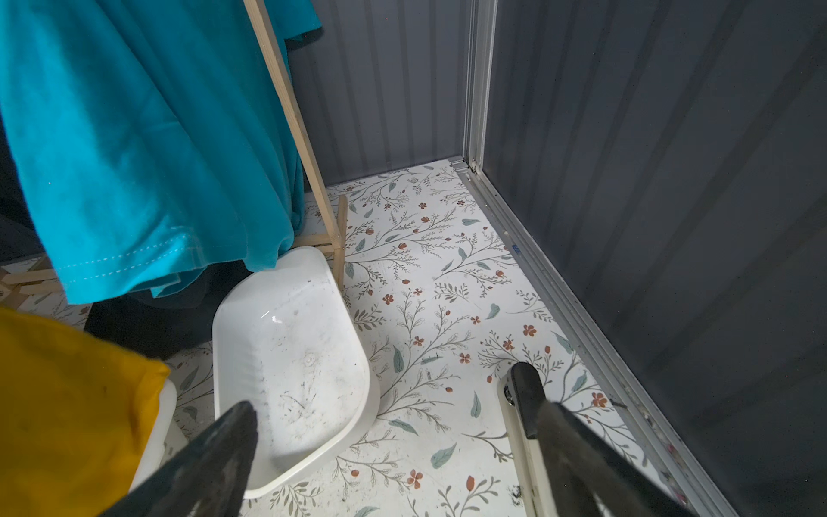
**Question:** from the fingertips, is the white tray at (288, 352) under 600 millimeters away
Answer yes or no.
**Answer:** Yes.

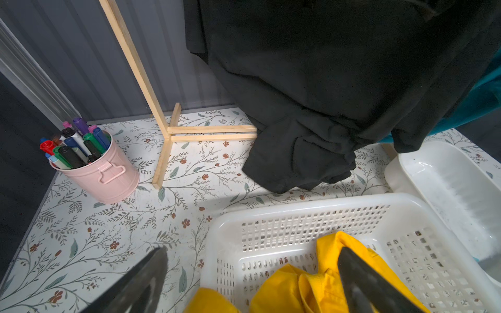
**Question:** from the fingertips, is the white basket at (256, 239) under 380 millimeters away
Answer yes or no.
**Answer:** Yes.

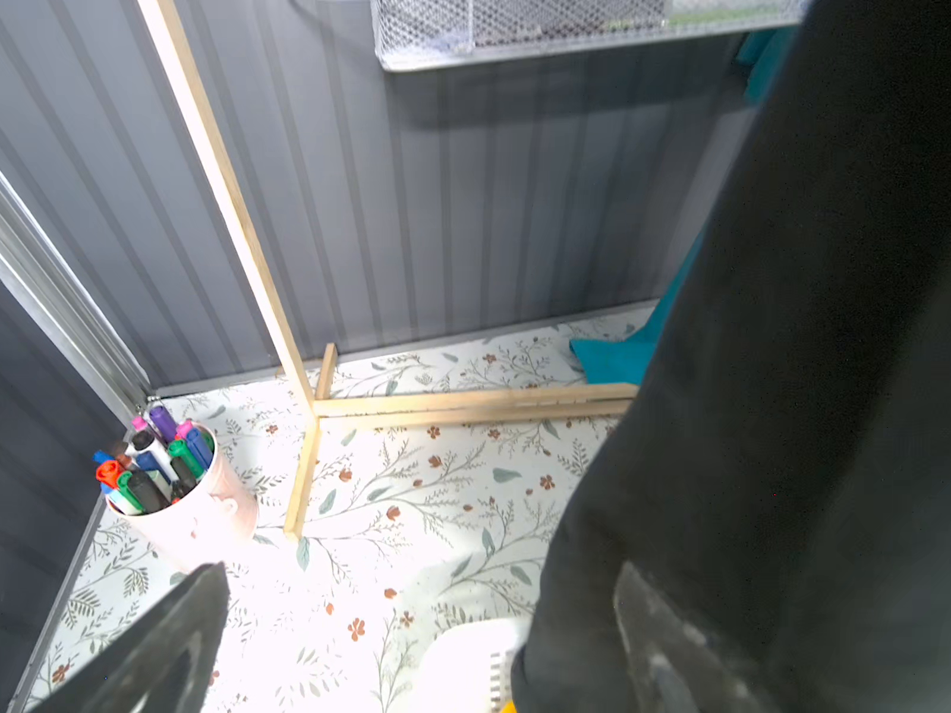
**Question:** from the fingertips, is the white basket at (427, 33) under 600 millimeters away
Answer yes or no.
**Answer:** Yes.

